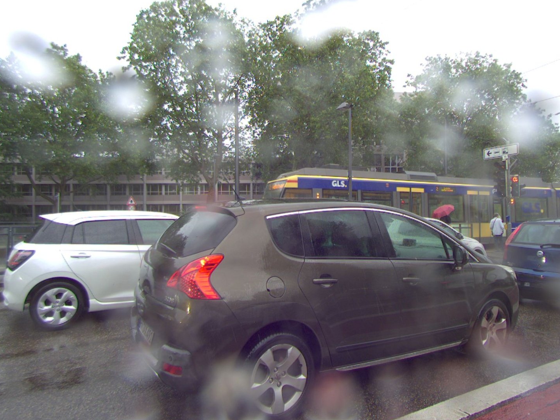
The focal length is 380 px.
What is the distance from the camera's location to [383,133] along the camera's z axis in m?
43.1

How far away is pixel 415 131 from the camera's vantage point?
46477mm

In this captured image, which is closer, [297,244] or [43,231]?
[297,244]

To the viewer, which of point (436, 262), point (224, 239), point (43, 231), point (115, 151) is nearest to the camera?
point (224, 239)

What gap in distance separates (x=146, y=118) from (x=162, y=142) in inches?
102

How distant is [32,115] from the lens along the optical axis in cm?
4198

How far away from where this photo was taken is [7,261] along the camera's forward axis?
4.78 metres

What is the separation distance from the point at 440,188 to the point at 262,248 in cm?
1645

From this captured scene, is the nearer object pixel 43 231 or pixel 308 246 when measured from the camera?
pixel 308 246

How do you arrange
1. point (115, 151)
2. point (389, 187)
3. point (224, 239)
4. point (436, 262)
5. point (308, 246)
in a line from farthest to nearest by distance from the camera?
1. point (115, 151)
2. point (389, 187)
3. point (436, 262)
4. point (308, 246)
5. point (224, 239)

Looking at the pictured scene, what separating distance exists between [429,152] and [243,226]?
43.1 m

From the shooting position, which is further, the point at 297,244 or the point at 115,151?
the point at 115,151

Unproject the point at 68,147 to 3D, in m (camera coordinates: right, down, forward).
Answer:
(-24.87, -7.09, 45.23)

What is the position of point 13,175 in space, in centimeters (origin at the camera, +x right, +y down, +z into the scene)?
(-4043, -504, 5841)

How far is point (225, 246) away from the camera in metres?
2.71

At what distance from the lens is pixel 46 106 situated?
4501 centimetres

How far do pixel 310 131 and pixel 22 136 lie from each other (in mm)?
32367

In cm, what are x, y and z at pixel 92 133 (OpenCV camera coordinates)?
(-2189, -866, 4507)

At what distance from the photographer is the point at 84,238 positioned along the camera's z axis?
525 cm

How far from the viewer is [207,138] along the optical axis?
122ft

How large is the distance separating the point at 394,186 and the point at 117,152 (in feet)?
148

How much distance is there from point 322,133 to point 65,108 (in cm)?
3007

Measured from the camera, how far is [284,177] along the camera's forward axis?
14.2m
